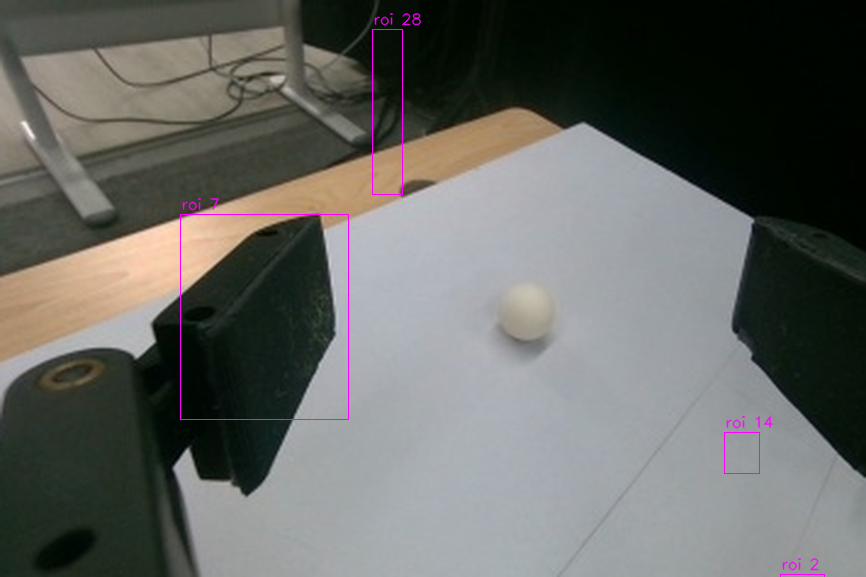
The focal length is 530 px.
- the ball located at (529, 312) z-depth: 14 inches
